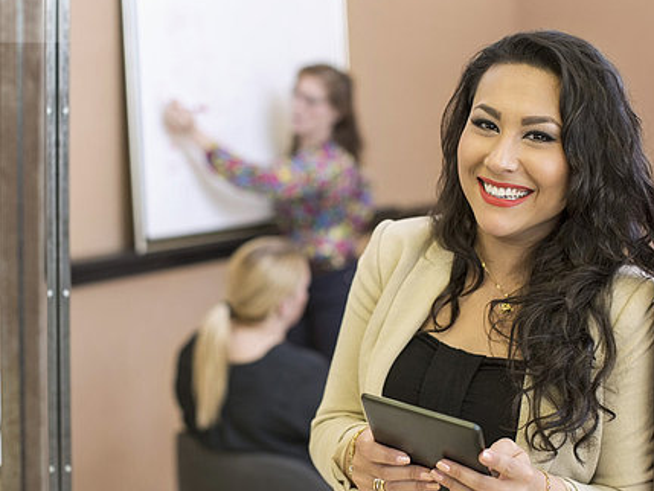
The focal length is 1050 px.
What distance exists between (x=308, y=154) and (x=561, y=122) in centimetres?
235

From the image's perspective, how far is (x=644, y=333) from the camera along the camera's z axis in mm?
1231

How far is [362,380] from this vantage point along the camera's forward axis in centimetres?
133

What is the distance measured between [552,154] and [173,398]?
97.3 inches

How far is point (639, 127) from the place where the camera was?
1.20 meters

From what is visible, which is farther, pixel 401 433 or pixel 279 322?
pixel 279 322

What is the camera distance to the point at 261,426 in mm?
2583

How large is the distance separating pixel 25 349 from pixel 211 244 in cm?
197

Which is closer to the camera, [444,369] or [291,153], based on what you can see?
[444,369]

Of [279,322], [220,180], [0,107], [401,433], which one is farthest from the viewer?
[220,180]

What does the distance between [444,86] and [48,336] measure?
0.67m

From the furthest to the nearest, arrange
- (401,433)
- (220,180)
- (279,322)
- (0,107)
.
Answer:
1. (220,180)
2. (279,322)
3. (0,107)
4. (401,433)

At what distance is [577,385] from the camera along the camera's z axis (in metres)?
1.18

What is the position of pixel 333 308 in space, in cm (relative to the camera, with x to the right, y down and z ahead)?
(2, 18, 296)

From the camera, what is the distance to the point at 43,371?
1.51 meters

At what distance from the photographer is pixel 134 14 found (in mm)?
3113

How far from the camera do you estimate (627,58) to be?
122cm

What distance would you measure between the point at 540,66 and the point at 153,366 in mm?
2374

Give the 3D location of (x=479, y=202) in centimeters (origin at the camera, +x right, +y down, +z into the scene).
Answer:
(18, -5, 125)

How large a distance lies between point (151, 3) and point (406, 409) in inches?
90.3

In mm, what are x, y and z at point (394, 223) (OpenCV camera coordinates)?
(88, -29, 1387)

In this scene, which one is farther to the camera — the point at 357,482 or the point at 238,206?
the point at 238,206

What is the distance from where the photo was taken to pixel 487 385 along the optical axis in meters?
1.24
